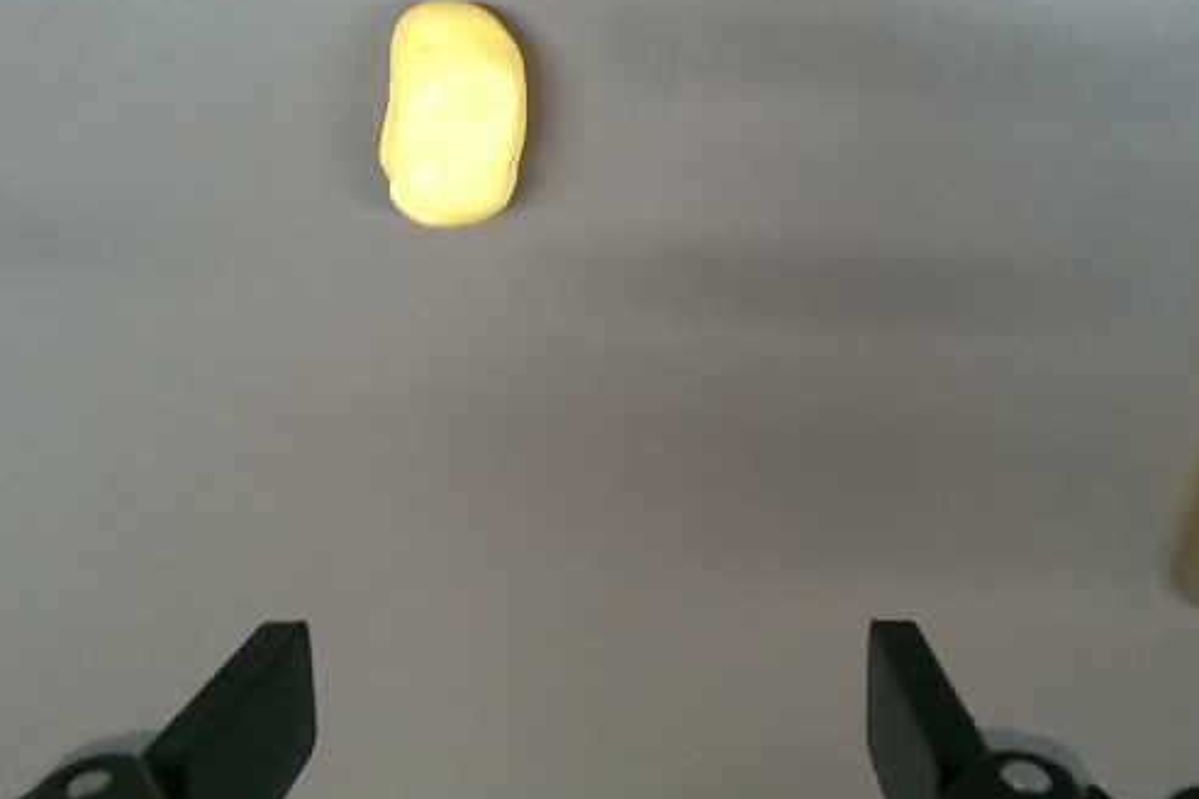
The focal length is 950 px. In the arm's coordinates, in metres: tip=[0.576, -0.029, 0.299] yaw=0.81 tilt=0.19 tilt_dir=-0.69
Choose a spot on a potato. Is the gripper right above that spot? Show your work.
Potato: at (454, 118)
Where the gripper would land: (619, 288)
Gap right in the image: about -0.060 m
Gap up in the image: about 0.084 m
Image right, in the arm's axes = (cos(yaw), sin(yaw)) = (cos(0.81), sin(0.81)) = (0.689, 0.724)
Image up, in the arm's axes = (-sin(yaw), cos(yaw)) = (-0.724, 0.689)
Move = gap right * image right + gap up * image up = -0.060 * (0.689, 0.724) + 0.084 * (-0.724, 0.689) = (-0.102, 0.014) m
New position = tip + move = (0.576, -0.029) + (-0.102, 0.014) = (0.474, -0.015) m
Distance to move = sqrt((-0.102)^2 + 0.014^2) = 0.103 m
Lined up (within 0.02 m)? 0.103 >= 0.02, so no
